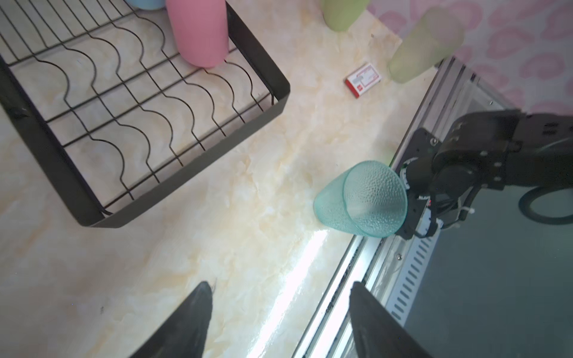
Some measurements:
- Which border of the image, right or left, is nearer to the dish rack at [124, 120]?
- Left
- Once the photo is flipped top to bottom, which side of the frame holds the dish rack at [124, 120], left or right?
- Left
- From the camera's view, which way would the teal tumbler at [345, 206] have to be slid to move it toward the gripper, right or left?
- Left
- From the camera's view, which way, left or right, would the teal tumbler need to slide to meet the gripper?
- Left
